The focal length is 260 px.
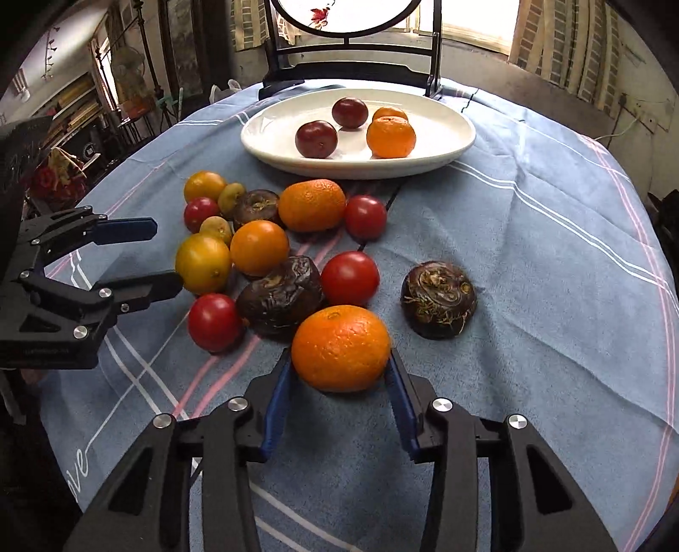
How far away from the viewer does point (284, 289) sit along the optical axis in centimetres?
11.9

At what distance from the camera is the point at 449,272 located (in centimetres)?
13.1

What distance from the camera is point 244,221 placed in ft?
0.554

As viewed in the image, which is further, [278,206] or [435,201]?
[435,201]

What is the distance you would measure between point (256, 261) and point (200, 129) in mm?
386

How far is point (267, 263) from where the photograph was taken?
145 mm

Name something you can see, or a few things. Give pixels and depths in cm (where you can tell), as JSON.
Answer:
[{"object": "white plate", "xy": [458, 140]}, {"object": "mandarin", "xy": [340, 347], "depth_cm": 9.8}]

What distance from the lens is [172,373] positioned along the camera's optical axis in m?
0.123

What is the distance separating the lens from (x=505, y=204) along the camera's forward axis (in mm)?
188

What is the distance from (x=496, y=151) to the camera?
0.252 metres

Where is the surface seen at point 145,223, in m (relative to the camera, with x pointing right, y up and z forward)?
(-0.147, 0.050, 0.152)

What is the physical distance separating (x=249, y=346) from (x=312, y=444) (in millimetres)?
62

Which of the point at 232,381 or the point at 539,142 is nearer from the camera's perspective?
the point at 232,381

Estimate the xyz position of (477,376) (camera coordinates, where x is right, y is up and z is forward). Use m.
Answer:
(0.070, -0.045, 0.116)

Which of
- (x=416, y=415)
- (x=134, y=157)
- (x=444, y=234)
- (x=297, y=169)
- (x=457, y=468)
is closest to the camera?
(x=457, y=468)

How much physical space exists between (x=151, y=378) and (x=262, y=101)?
50.0 cm

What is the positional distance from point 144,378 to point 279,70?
0.618 meters

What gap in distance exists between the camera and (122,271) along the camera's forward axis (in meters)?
0.171
